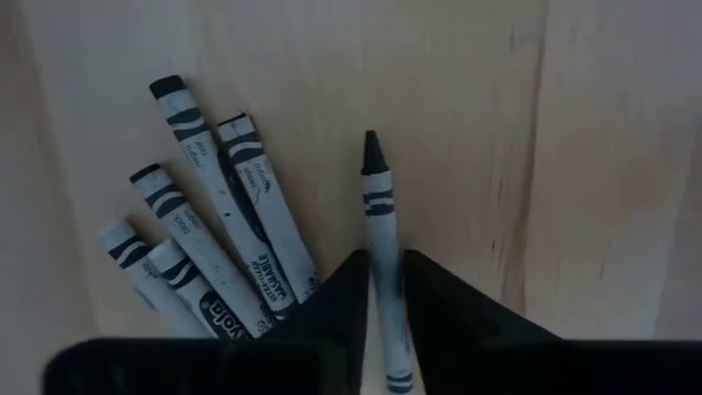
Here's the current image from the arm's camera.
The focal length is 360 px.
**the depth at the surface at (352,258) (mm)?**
Around 95mm

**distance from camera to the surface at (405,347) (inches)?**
Around 4.2in

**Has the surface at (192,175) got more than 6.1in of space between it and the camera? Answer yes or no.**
No

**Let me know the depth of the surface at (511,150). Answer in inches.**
Around 4.0in

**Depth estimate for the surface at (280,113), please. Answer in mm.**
Around 95mm

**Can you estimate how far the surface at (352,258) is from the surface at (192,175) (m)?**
Around 0.050m

